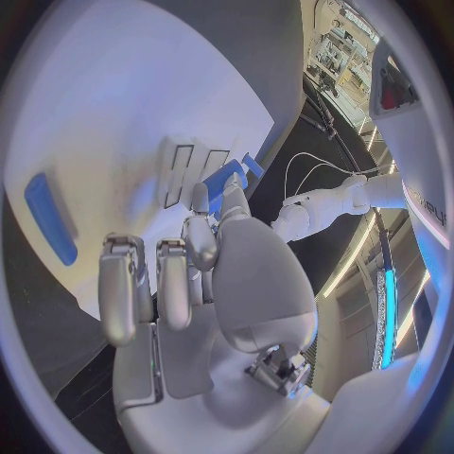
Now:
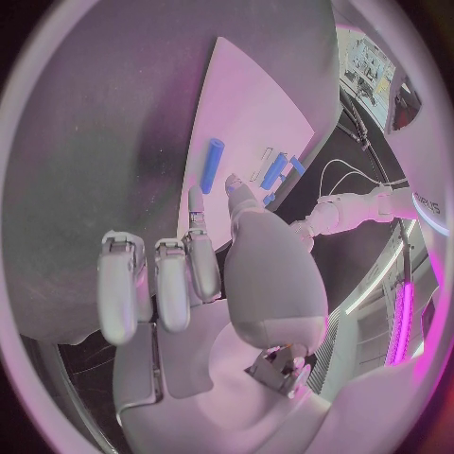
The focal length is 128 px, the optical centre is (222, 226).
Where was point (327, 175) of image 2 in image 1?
[292, 170]
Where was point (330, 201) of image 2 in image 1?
[298, 203]
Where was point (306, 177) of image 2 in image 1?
[269, 175]
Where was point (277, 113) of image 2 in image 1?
[185, 88]
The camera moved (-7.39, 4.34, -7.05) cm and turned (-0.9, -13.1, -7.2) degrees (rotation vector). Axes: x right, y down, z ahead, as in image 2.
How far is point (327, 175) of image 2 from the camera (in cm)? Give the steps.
Match in image 1: (292, 170)
Lens distortion: too large to triangulate
Estimated depth ≈ 54.7 cm
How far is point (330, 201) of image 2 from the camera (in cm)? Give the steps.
Match in image 1: (298, 203)
Lens distortion: too large to triangulate
Estimated depth ≈ 35.1 cm
